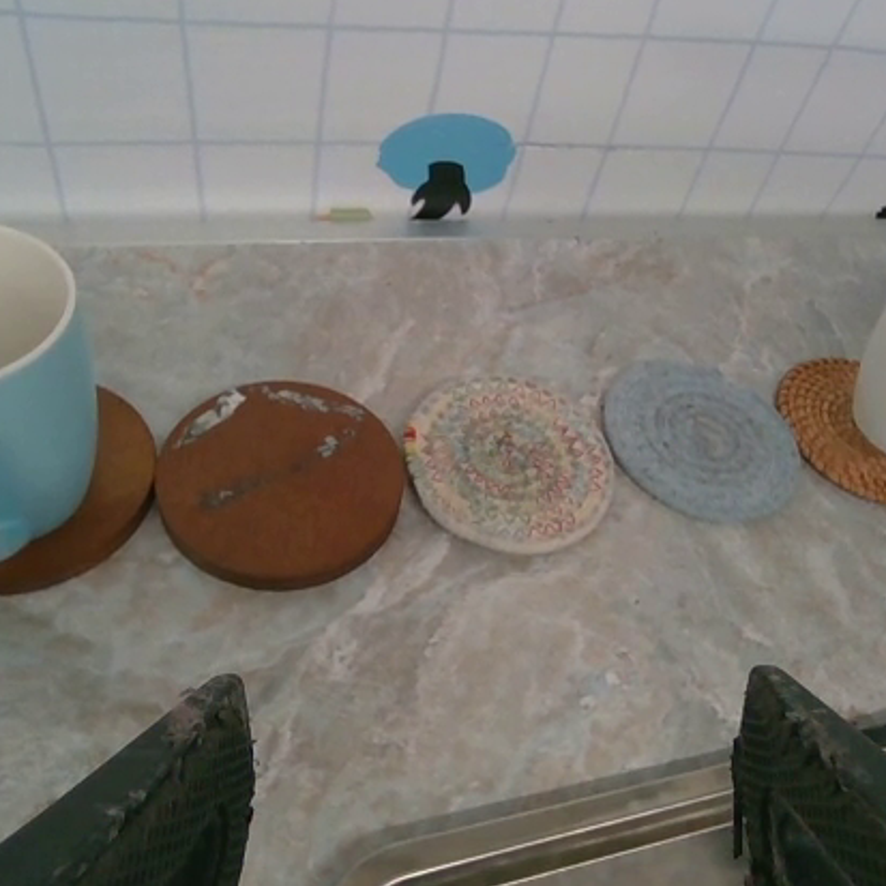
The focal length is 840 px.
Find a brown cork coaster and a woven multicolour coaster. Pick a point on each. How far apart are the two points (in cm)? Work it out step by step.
Brown cork coaster: pixel (279, 481), depth ≈ 37.3 cm
Woven multicolour coaster: pixel (509, 464), depth ≈ 41.0 cm
Difference in the image plane ≈ 10.3 cm
Depth difference = 41.0 - 37.3 = 3.7 cm
Straight-line distance = √(difference in the image plane² + depth difference²) = √(10.3² + 3.7²) = 10.9 cm
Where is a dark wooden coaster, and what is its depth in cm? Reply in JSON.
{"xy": [99, 498], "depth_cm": 35.1}
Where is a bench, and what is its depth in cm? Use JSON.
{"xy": [505, 648], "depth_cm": 35.3}
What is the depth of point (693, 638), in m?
0.373
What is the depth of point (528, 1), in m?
0.478
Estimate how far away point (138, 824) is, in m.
0.066
